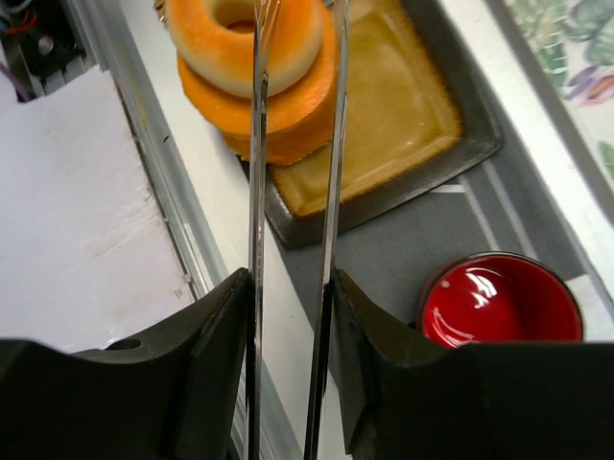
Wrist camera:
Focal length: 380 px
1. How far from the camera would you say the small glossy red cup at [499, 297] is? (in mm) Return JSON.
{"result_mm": 286}
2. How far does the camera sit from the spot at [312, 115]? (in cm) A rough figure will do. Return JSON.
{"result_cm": 25}
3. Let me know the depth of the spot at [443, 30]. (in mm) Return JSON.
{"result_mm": 290}
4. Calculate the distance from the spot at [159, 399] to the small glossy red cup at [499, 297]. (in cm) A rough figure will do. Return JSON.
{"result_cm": 29}
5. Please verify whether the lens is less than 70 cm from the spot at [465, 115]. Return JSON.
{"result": true}
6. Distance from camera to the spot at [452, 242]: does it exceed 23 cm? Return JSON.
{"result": true}
